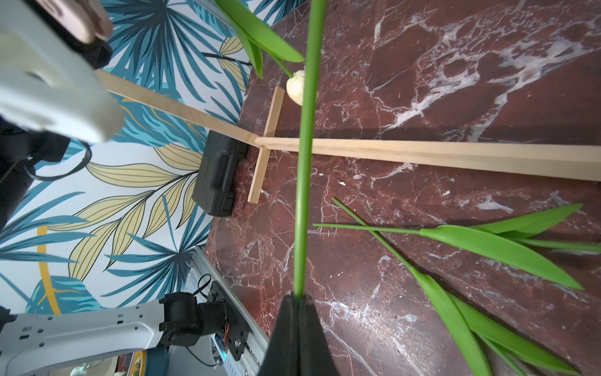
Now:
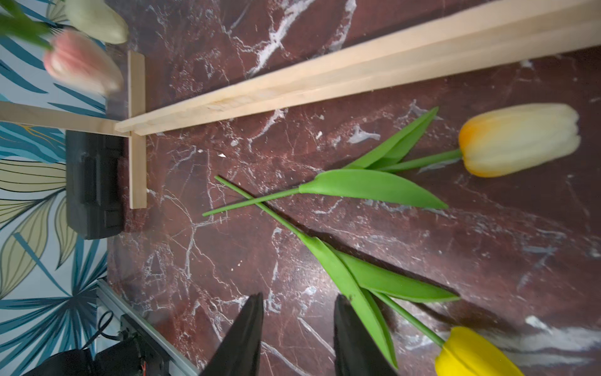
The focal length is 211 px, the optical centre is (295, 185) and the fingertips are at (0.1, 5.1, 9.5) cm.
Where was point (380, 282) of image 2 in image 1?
[492, 333]
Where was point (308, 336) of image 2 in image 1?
[399, 356]
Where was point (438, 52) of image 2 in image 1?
[594, 167]
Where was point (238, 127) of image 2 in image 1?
[363, 165]
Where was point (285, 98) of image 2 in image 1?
[424, 159]
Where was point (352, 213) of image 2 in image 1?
[469, 266]
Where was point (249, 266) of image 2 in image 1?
[349, 279]
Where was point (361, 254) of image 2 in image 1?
[472, 303]
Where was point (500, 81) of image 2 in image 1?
out of view
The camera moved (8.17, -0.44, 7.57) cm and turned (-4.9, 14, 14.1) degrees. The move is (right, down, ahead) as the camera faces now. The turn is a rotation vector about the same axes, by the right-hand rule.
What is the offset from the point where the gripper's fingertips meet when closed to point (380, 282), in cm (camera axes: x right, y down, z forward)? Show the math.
Same point in image 1: (492, 333)
Lens distortion: small
Without the rotation = (492, 333) rotated by (4.9, -14, -14.1) degrees = (427, 250)
Shift in x = 427 − 380 = 47 px
Pixels from centre = 427 − 295 = 132 px
Depth = (focal length × move right − pixels from centre × move ahead) / shift = (211 × 8.17 − 132 × 7.57) / 47 = (1723.87 − 999.24) / 47 = 724.63 / 47 = 15.4 cm
Right of the camera ≈ 6.2 cm
Down from the camera ≈ 6.6 cm
From the fingertips = (right, down, depth) − fingertips = (6.2, 6.6, 15.4) − (0.1, 5.1, 9.5) = (6.1, 1.5, 5.9) cm
If I closed now, would that point be between the fingertips? no
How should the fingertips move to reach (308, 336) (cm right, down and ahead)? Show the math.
Same point in image 1: (399, 356)
Lens distortion: small
Without the rotation = (399, 356) rotated by (4.9, -14, -14.1) degrees = (367, 294)
Shift in x = 367 − 308 = 59 px
Pixels from centre = 367 − 295 = 72 px
Depth = (focal length × move right − pixels from centre × move ahead) / shift = (211 × 8.17 − 72 × 7.57) / 59 = (1723.87 − 545.04) / 59 = 1178.83 / 59 = 20.0 cm
Right of the camera ≈ 1.2 cm
Down from the camera ≈ 13.3 cm
From the fingertips = (right, down, depth) − fingertips = (1.2, 13.3, 20.0) − (0.1, 5.1, 9.5) = (1.1, 8.2, 10.5) cm
If I closed now, would that point be between the fingertips? no
